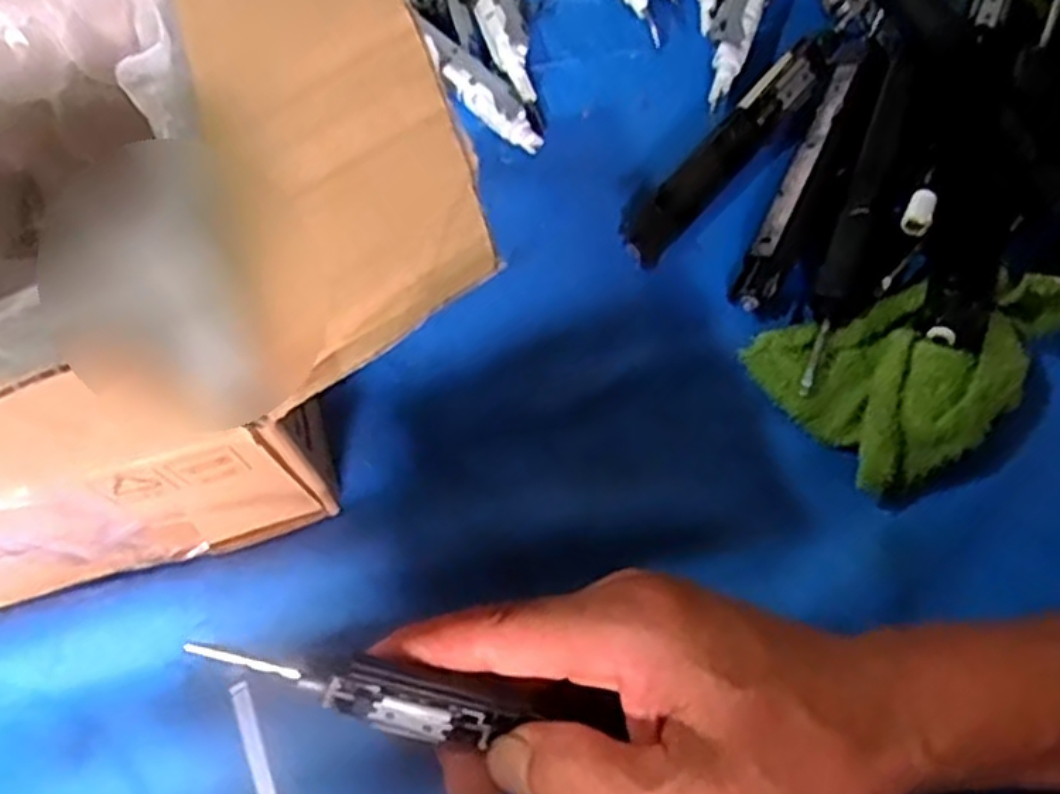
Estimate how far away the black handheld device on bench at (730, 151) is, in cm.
40.2
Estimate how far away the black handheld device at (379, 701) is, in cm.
27.4
